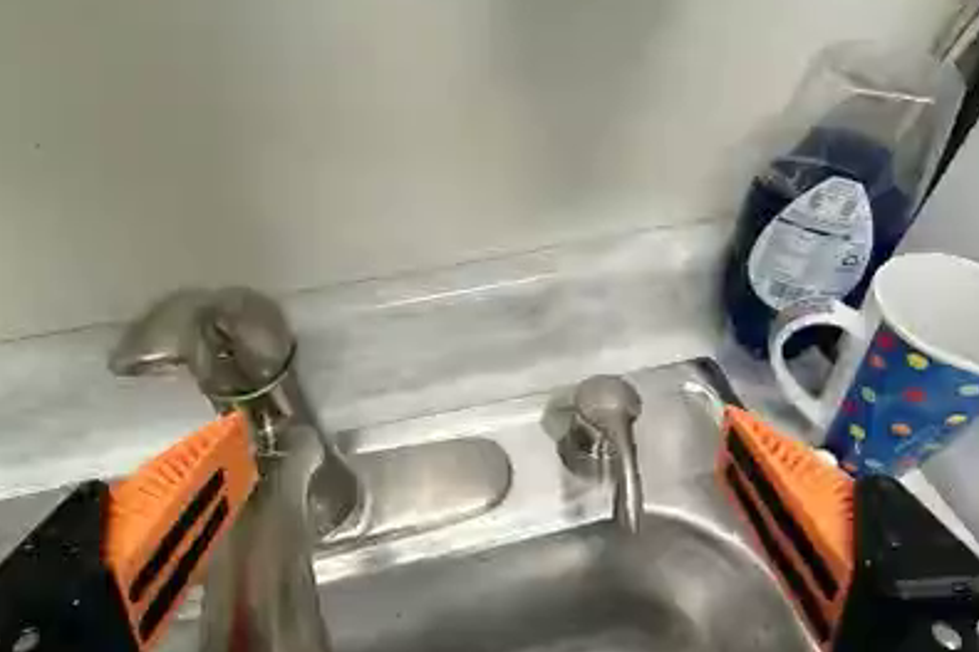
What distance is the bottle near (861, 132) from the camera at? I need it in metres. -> 0.311 m
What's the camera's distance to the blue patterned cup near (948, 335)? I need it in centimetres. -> 31.2 cm
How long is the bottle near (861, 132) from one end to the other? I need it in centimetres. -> 20.7 cm
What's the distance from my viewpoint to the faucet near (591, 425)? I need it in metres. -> 0.370 m
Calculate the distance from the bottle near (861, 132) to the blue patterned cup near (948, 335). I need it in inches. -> 4.6 in
